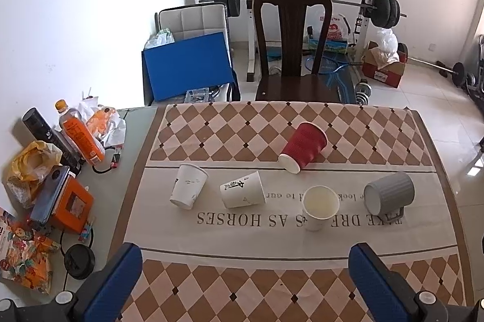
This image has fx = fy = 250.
[request] If this photo were flipped top-to-bottom, on which side would the grey ribbed mug appear, left or right?
[reply] Right
[request] Suppose the grey ribbed mug leans over sideways onto the red paper cup at (302, 147). Which side of the grey ribbed mug should be propped, left or right, camera's view?
[reply] Left
[request] Which of the grey ribbed mug or the red paper cup at (302, 147) would a wiper moving upward from the image's bottom border reach sooner?
[reply] The grey ribbed mug
[request] If the wrist turned the camera toward the orange box at (72, 206), would it be turning right or left?
[reply] Left
[request] Suppose the white cup at (188, 185) is rotated so it points at the red paper cup at (302, 147). Does it then point left or right in the camera's view?
[reply] Right
